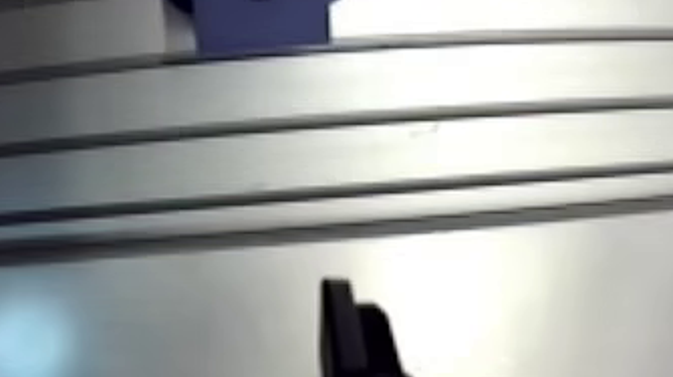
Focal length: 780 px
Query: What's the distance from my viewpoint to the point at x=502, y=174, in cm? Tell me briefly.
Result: Somewhere near 53.8 centimeters.
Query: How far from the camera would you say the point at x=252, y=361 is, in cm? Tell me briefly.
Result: Looks like 55.5 centimeters.
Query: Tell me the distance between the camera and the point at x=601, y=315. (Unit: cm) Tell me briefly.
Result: Looks like 57.3 centimeters.
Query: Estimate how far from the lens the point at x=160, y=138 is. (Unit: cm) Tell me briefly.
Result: Around 50.7 centimeters.
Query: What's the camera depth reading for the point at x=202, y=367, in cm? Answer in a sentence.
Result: The point at x=202, y=367 sits about 55.2 centimeters away.
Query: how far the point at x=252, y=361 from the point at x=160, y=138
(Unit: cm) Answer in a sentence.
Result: They're about 17.7 centimeters apart.
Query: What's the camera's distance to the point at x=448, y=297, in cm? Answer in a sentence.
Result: It's roughly 55.2 centimeters from the lens.
